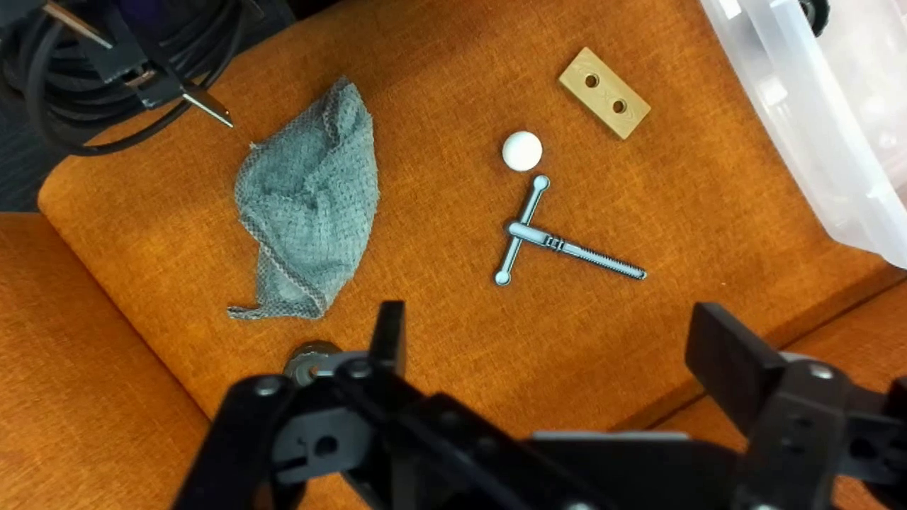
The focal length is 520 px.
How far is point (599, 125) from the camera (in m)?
0.52
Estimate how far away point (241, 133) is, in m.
0.50
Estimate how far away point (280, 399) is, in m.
0.10
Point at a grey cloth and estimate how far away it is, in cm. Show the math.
Location: (312, 206)
Opposite edges: (299, 317), (311, 104)
Size in the image = sqrt((311 - 299)^2 + (317 - 104)^2) = 213 px
Real size: about 20.5 cm
Depth = focal length * real size / size in the image = 520 * 20.5 / 213 = 50.0 cm
